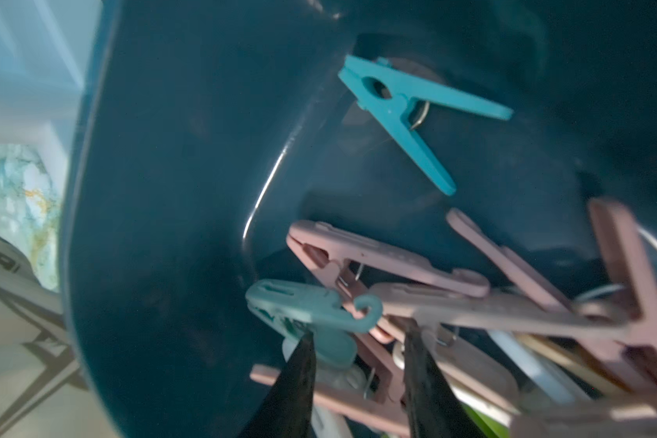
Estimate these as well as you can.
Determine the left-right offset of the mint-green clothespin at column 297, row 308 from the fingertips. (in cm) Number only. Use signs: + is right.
-2.1

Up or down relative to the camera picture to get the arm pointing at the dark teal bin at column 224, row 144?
up

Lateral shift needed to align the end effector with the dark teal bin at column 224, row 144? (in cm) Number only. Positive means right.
-4.6

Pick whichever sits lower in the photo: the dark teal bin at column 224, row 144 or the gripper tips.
the gripper tips

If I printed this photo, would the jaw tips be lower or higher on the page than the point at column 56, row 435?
higher

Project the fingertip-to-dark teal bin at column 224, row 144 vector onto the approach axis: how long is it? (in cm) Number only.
2.7

